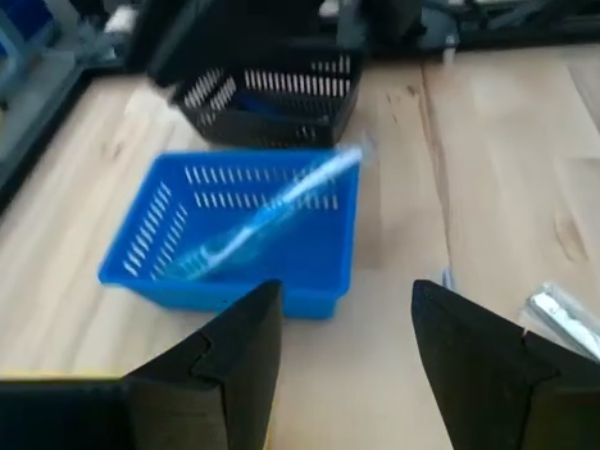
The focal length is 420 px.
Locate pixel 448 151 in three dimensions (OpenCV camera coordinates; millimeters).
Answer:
(128, -63, 355)

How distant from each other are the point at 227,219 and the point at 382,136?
16.0cm

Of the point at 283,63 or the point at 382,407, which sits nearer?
the point at 382,407

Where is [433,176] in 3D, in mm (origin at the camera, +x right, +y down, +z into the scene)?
(111, -40, 340)

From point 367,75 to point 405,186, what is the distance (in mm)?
166

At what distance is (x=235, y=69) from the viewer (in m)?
0.43

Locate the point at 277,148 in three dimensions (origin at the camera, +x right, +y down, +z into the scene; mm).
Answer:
(-20, -68, 370)

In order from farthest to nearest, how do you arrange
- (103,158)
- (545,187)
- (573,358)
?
(103,158) > (545,187) > (573,358)

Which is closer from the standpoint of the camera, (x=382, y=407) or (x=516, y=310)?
(x=382, y=407)

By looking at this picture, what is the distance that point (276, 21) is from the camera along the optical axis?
0.19 meters

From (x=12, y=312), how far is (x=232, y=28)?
0.28 m

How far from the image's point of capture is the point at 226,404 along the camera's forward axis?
0.06m

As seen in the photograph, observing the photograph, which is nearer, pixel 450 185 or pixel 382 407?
pixel 382 407

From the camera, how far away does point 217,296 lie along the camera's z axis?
251 mm

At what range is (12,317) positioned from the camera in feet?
1.03

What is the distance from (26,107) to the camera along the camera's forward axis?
6.996 feet

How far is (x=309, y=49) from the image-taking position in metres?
0.41

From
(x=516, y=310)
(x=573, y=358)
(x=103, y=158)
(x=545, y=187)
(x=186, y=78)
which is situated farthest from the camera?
(x=103, y=158)

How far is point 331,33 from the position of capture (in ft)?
1.61

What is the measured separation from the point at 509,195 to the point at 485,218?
31mm

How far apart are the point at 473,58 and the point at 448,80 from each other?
4.8 cm

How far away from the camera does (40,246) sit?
1.166 ft

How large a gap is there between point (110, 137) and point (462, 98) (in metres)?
0.36
